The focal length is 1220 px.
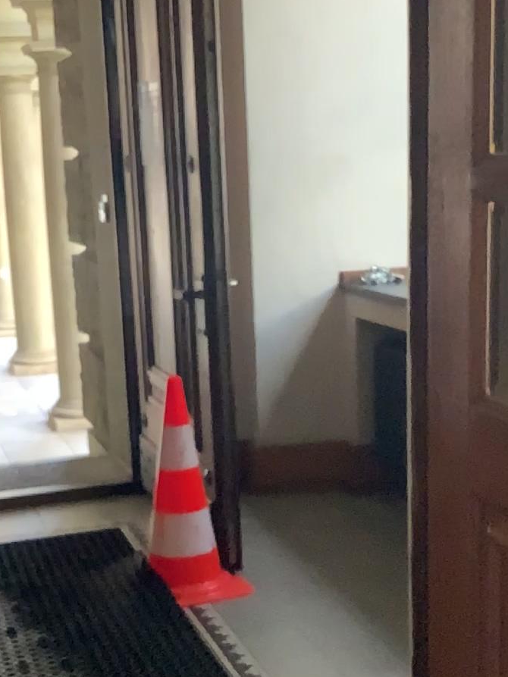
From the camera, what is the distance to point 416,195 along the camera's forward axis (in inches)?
84.8

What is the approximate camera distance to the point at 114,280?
4881 millimetres

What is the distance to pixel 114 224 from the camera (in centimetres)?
484

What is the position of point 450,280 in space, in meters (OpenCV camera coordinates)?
(0.34, -0.10, 2.15)

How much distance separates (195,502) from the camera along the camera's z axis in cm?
418

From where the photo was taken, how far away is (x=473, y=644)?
2088 mm

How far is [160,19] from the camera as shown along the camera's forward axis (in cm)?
442

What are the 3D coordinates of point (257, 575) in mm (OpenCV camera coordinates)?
(13, 834, 4233)

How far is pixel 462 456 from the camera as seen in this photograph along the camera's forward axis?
208 centimetres

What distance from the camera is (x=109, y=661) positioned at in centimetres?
357

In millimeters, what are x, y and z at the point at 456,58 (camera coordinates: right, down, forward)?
(336, -462, 2095)

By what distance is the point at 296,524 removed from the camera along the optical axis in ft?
15.8
